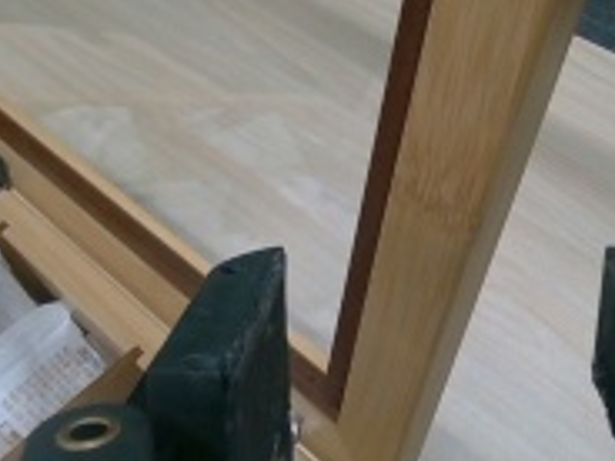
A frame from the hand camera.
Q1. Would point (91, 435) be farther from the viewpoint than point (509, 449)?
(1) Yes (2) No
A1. (2)

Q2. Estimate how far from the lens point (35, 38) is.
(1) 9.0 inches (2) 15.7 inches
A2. (1)

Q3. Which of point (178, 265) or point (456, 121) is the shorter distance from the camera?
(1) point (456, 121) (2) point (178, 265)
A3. (1)

